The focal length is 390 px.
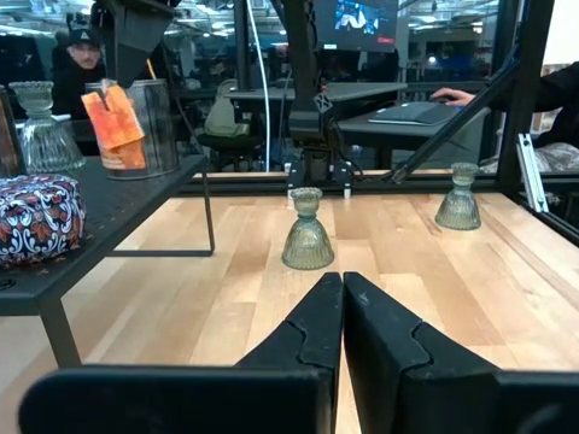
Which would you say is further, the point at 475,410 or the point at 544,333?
the point at 544,333

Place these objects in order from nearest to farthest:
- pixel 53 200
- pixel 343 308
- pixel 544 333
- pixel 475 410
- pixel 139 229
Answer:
pixel 475 410, pixel 343 308, pixel 53 200, pixel 544 333, pixel 139 229

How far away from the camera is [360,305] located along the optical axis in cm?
8.2

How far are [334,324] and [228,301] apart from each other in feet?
1.24

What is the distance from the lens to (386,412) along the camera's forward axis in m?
0.07

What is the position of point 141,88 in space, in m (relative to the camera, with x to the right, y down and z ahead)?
(-0.147, -0.128, 0.393)

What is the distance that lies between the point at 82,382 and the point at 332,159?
2.396 ft

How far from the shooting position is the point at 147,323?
0.41m

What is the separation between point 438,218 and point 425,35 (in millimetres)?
2230

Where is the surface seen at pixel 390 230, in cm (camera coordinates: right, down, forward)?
(15.5, 2.1, 59.6)

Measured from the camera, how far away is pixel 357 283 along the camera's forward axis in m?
0.10

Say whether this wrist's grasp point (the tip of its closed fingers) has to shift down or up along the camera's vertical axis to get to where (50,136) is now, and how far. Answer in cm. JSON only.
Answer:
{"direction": "up", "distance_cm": 11.2}

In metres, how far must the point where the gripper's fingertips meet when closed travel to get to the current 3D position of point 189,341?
0.31

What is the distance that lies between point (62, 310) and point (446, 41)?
2735mm

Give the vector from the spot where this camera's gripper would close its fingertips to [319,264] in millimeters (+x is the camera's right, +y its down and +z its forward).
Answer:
(24, 41, 389)

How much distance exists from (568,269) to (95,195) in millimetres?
543

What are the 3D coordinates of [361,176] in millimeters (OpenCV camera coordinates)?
(145, -81, 786)

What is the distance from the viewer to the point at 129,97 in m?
0.38

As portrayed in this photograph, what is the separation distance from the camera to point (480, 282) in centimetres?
45.2

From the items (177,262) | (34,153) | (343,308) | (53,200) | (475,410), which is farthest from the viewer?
(177,262)

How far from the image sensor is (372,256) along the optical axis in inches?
20.54

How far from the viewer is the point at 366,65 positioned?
1.94 meters

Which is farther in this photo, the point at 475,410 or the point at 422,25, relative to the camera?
the point at 422,25

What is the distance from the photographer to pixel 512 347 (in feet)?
1.14

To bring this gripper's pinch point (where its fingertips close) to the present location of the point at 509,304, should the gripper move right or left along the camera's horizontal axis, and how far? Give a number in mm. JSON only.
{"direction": "right", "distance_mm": 223}

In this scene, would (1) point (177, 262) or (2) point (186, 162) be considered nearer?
(2) point (186, 162)
